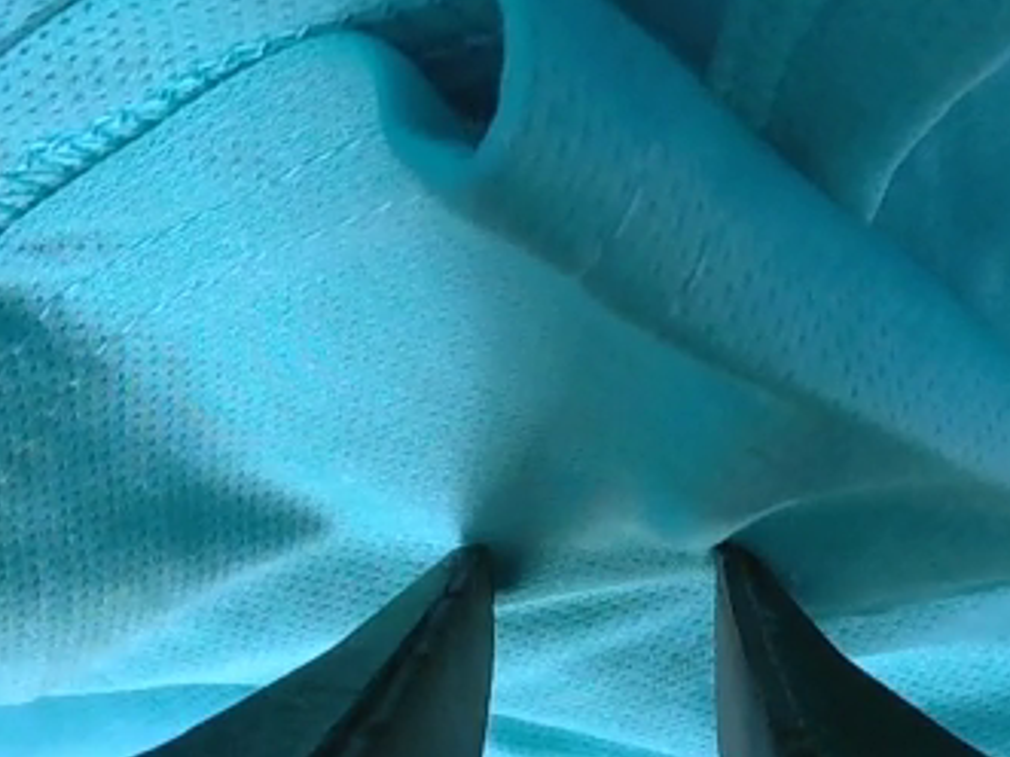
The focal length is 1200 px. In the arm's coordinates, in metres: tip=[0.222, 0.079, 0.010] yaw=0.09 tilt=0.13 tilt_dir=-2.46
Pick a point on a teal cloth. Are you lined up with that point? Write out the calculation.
Teal cloth: pixel (981, 160)
Going straight down, the gripper lands at: (601, 575)
Gap right in the image ≈ 0.033 m
Gap up in the image ≈ 0.065 m
Image right, in the arm's axes = (cos(yaw), sin(yaw)) = (cos(0.09), sin(0.09)) = (0.996, 0.090)
Image up, in the arm's axes = (-sin(yaw), cos(yaw)) = (-0.090, 0.996)
Move = gap right × image right + gap up × image up = 0.033 × (0.996, 0.090) + 0.065 × (-0.090, 0.996) = (0.027, 0.068) m
New position = tip + move = (0.222, 0.079) + (0.027, 0.068) = (0.249, 0.147) m
Length of the move = √(0.027² + 0.068²) = 0.073 m
Lined up (within 0.02 m)? 0.073 ≥ 0.02, so no
